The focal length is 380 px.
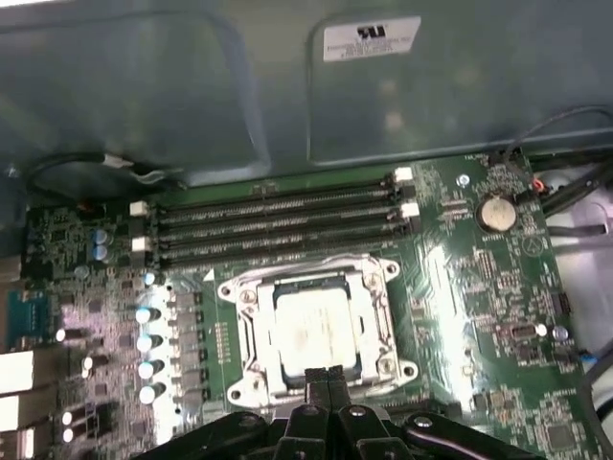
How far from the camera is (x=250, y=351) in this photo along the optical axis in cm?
20.4

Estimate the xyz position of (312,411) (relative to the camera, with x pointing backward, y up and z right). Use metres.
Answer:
(-0.108, -0.050, 0.002)

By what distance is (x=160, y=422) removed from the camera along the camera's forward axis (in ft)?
0.66

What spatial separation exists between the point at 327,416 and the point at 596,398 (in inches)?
7.72

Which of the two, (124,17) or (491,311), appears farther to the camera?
(491,311)

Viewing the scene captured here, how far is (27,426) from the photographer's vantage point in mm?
186

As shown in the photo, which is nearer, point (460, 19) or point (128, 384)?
point (460, 19)

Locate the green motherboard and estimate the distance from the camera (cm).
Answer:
[479,288], 21.5 cm

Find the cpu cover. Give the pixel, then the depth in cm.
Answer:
(378, 331), 20.4 cm

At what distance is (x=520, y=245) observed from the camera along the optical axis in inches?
8.65

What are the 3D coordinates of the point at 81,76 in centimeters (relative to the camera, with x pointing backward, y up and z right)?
(-12.4, 5.2, -7.3)

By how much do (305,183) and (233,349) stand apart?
0.10 metres

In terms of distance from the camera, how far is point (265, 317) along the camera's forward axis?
205 millimetres

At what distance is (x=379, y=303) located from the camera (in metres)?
0.21

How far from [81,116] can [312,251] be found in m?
0.13

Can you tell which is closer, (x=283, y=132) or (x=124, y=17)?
(x=124, y=17)

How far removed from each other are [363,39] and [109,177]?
14.8 cm

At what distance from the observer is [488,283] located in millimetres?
215

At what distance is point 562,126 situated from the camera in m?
0.21
